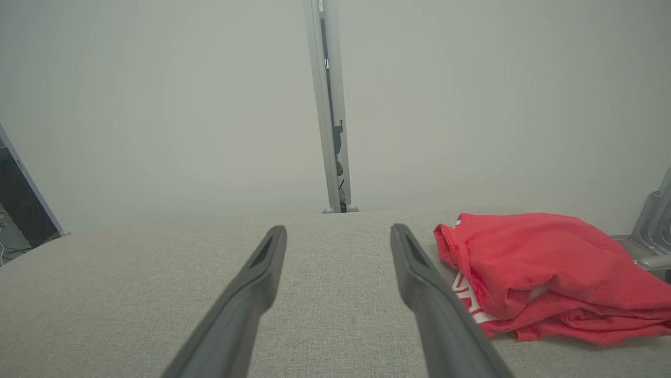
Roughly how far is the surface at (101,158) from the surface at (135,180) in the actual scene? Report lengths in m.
0.117 m
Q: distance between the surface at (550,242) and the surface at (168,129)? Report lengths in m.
0.898 m
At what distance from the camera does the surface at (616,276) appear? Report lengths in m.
0.227 m
